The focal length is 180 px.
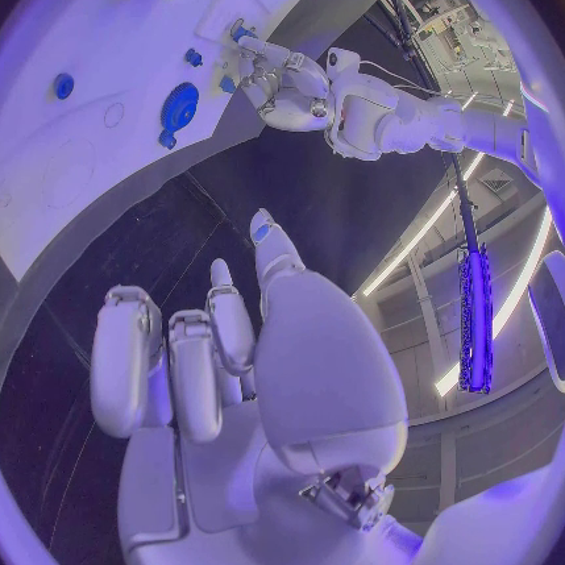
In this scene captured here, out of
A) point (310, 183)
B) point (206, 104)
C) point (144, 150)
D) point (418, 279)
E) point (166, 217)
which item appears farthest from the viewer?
point (418, 279)

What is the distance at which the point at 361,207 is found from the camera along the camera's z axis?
1073 millimetres

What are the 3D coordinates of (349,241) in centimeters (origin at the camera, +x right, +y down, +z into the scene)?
(47.2, -23.1, 119.2)

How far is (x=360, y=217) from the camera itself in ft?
3.648

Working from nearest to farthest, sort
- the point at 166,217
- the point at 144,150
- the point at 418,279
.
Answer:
1. the point at 144,150
2. the point at 166,217
3. the point at 418,279

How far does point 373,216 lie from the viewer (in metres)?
1.123

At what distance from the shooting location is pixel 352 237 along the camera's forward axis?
1.179 metres

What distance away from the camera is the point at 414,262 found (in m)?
2.509

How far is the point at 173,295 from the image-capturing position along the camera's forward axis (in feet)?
2.346

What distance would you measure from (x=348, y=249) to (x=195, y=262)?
0.998 metres

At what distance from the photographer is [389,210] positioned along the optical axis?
1114 millimetres

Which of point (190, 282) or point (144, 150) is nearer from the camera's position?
point (144, 150)

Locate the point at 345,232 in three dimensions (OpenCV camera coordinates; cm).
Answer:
(42.9, -27.3, 115.0)

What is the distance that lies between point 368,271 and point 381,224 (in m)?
0.333

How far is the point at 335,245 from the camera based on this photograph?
3.892 feet

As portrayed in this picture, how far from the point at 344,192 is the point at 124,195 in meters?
1.070

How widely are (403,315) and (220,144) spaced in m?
3.133

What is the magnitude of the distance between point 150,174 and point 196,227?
550 millimetres

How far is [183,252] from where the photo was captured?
729 millimetres

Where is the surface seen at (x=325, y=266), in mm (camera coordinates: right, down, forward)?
(313, -92, 1260)

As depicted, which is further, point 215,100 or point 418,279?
point 418,279

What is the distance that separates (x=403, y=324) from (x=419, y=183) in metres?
2.151

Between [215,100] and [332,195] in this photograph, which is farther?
[332,195]
